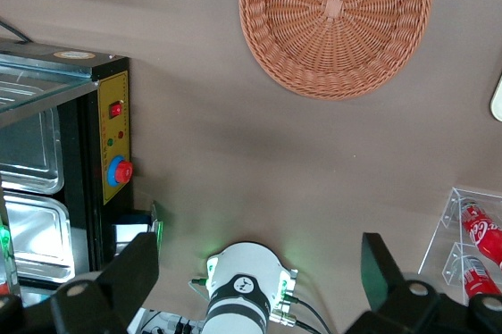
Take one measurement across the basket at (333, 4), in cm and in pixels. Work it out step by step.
Physical size ~ 29.2 cm
Edges: (239, 4), (430, 4)
Size in the image = 430 - 239 = 191 px
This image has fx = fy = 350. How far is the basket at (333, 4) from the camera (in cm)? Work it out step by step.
Distance from the camera = focal length * physical size / size in the image = 350 * 29.2 / 191 = 53.5 cm
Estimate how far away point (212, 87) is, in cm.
64.3
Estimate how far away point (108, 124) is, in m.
0.586
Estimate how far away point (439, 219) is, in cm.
70.5
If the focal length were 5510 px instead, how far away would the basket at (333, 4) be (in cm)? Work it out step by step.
Distance from the camera = focal length * physical size / size in the image = 5510 * 29.2 / 191 = 842.4 cm
